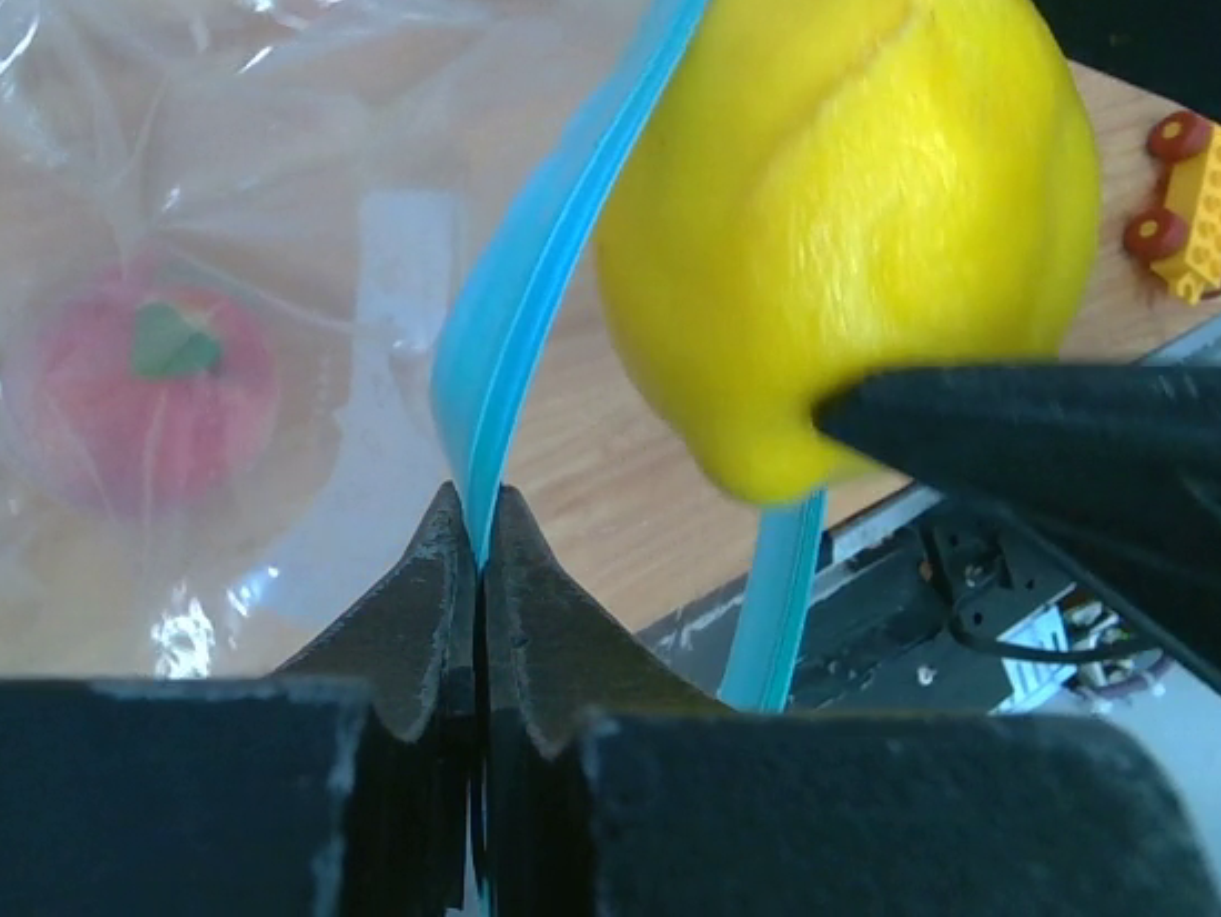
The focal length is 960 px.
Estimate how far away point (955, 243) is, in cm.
11.5
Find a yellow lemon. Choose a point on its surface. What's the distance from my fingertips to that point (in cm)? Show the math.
Where the fingertips would meet: at (481, 506), depth ~ 14.9 cm
Yellow lemon: at (849, 227), depth ~ 11.3 cm
Ahead = object depth - fingertip depth = 11.3 - 14.9 = -3.6 cm
Right of the fingertips ~ 4.4 cm
Down from the fingertips ~ -3.7 cm
Straight-line distance = sqrt(ahead**2 + right**2 + down**2) = sqrt((-3.6)**2 + 4.4**2 + (-3.7)**2) = 6.8 cm
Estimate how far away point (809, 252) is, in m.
0.114
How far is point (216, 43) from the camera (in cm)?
33.2
